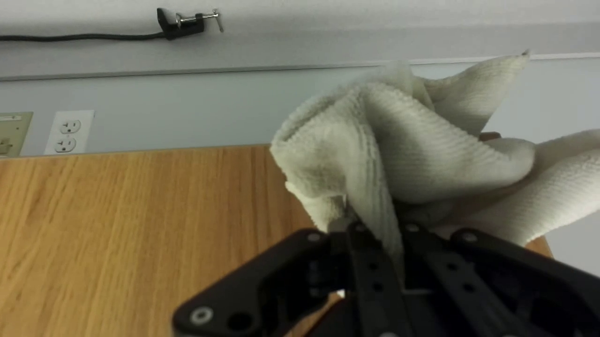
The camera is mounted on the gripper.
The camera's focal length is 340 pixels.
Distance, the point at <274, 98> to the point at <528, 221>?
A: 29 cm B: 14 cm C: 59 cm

C: 59 cm

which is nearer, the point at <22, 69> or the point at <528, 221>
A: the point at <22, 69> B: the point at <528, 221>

B: the point at <528, 221>

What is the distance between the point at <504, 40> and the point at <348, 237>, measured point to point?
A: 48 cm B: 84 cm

B: 84 cm

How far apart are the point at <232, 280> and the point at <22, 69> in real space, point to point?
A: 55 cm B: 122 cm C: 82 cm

C: 82 cm

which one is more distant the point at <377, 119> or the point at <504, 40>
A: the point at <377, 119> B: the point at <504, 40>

B: the point at <504, 40>

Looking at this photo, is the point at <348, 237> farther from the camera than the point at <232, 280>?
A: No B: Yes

B: Yes

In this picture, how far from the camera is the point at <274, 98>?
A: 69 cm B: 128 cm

A: 69 cm

